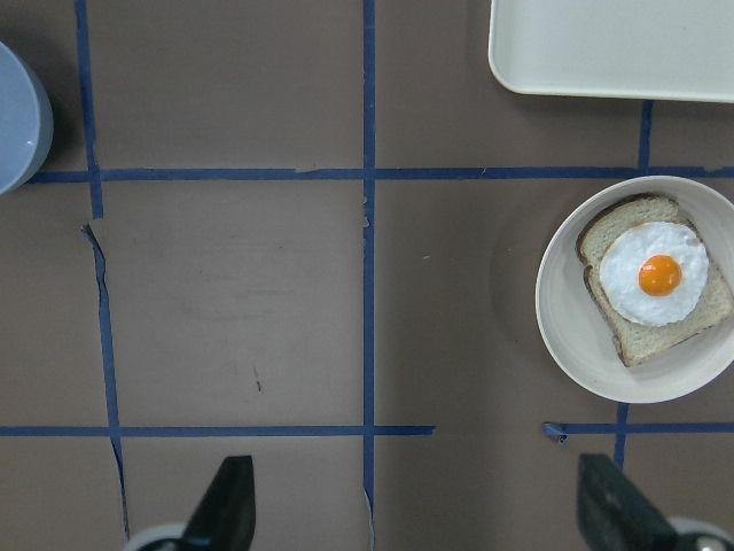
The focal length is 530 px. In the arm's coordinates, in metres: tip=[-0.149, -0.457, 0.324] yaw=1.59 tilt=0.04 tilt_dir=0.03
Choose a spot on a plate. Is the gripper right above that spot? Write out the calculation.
Plate: pixel (575, 330)
Spot straight below the gripper: (383, 287)
Gap right in the image ≈ 0.174 m
Gap up in the image ≈ -0.040 m
Image right, in the arm's axes = (cos(yaw), sin(yaw)) = (cos(1.59), sin(1.59)) = (-0.019, 1.000)
Image up, in the arm's axes = (-sin(yaw), cos(yaw)) = (-1.000, -0.019)
Move = gap right × image right + gap up × image up = 0.174 × (-0.019, 1.000) + (-0.040) × (-1.000, -0.019) = (0.037, 0.175) m
Goal = tip + move = (-0.149, -0.457) + (0.037, 0.175) = (-0.112, -0.282) m
Length of the move = √(0.037² + 0.175²) = 0.179 m
Lined up (within 0.02 m)? 0.179 ≥ 0.02, so no
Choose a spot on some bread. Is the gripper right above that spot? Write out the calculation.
Bread: pixel (638, 343)
Spot straight below the gripper: (383, 287)
Gap right in the image ≈ 0.226 m
Gap up in the image ≈ -0.050 m
Image right, in the arm's axes = (cos(yaw), sin(yaw)) = (cos(1.59), sin(1.59)) = (-0.019, 1.000)
Image up, in the arm's axes = (-sin(yaw), cos(yaw)) = (-1.000, -0.019)
Move = gap right × image right + gap up × image up = 0.226 × (-0.019, 1.000) + (-0.050) × (-1.000, -0.019) = (0.046, 0.227) m
Goal = tip + move = (-0.149, -0.457) + (0.046, 0.227) = (-0.103, -0.230) m
Length of the move = √(0.046² + 0.227²) = 0.232 m
Lined up (within 0.02 m)? 0.232 ≥ 0.02, so no
